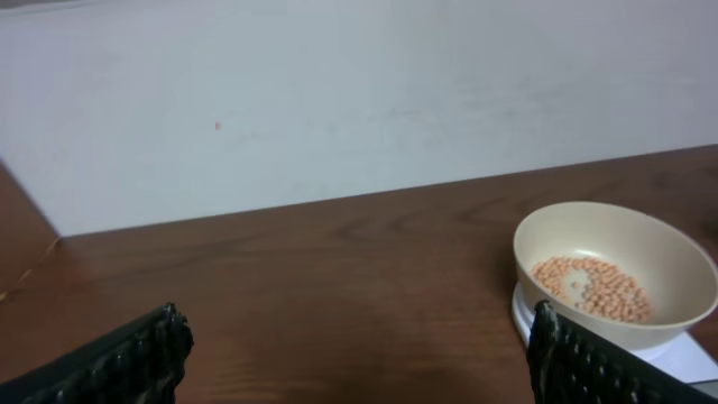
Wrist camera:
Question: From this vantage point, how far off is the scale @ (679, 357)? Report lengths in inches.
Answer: 13.4 inches

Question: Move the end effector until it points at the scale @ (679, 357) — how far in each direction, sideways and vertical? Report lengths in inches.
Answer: Right by 11.8 inches, then down by 8.2 inches

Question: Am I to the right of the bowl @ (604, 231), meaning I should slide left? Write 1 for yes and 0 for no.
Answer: 0

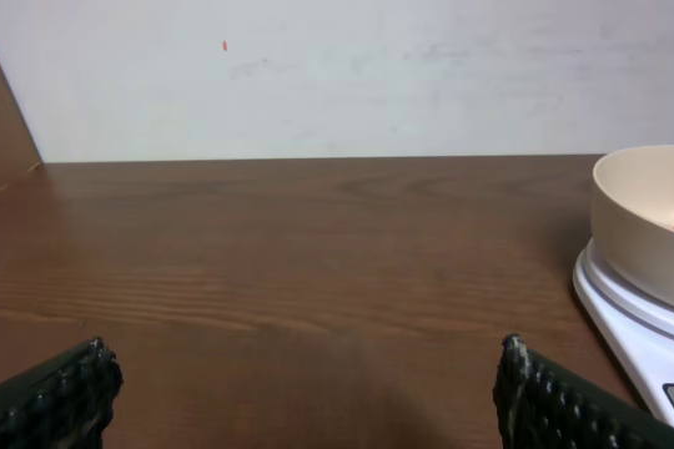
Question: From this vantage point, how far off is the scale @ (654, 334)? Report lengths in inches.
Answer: 10.5 inches

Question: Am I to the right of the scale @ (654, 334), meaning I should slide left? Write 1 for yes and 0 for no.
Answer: 0

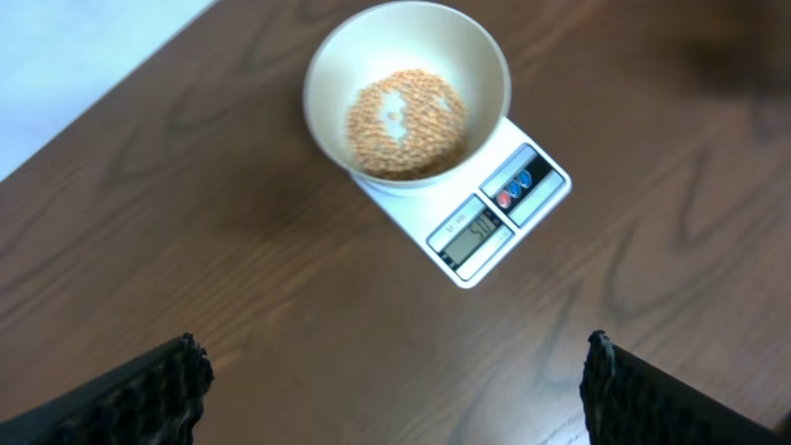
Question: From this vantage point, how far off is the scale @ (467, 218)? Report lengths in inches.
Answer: 15.1 inches

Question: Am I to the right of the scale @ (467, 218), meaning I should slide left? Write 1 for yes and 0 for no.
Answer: 0

